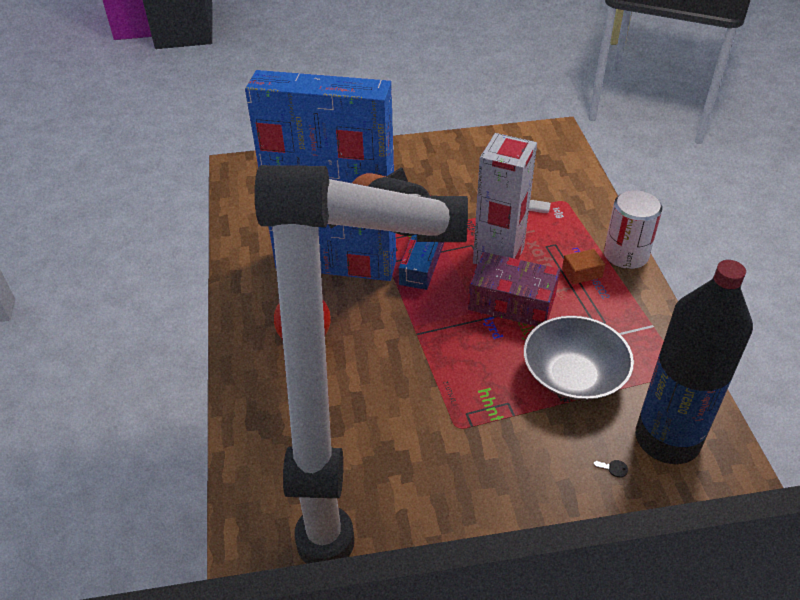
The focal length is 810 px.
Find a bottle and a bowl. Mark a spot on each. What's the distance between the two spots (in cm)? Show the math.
Bottle: pixel (695, 367), depth ≈ 93.3 cm
Bowl: pixel (578, 357), depth ≈ 119.1 cm
Difference across the image ≈ 7.8 cm
Depth difference = 119.1 − 93.3 = 25.8 cm
Straight-line distance = √(difference across the image² + depth difference²) = √(7.8² + 25.8²) = 27.0 cm
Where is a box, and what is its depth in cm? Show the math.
Position in the image: (513, 289)
Opposite edges: (471, 279), (554, 298)
Apparent span = √((554 − 471)² + (298 − 279)²) = 85 px
True span ≈ 12.7 cm
Distance = focal length × true span / apparent span = 810 × 12.7 / 85 = 121.0 cm
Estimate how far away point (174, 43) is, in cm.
337.6
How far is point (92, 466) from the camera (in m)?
1.958
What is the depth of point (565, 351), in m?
1.198
